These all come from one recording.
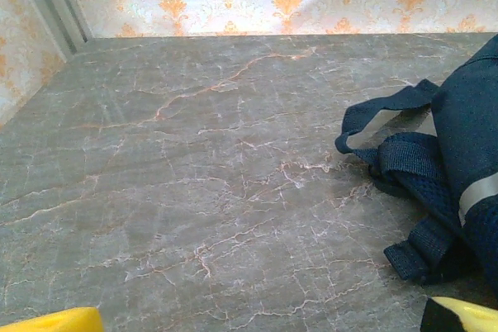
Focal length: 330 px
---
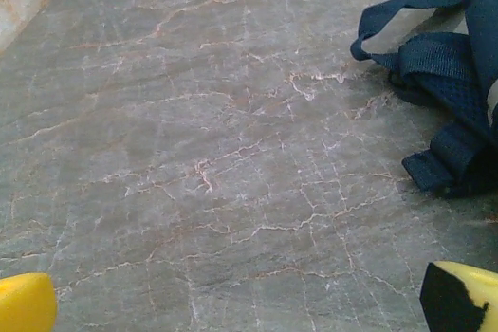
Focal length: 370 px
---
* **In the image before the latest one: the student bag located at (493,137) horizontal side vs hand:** right
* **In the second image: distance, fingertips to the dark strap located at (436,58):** 16.3 centimeters
